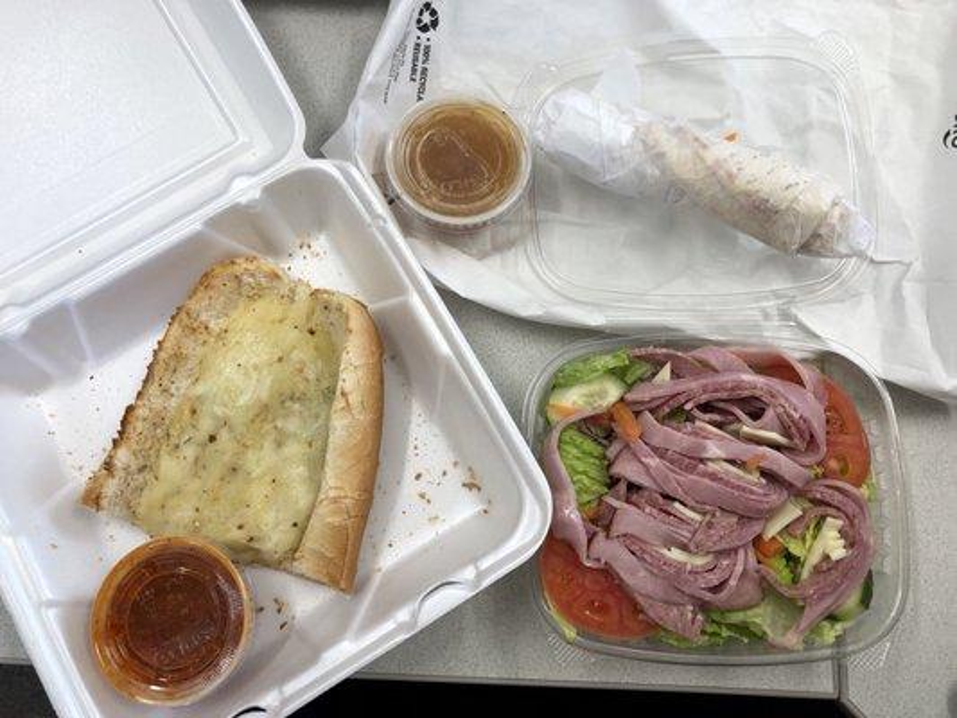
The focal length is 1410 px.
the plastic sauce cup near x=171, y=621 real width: 74 mm
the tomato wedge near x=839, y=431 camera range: 666 mm
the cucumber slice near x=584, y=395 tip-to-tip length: 39 mm
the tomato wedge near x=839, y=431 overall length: 66 mm
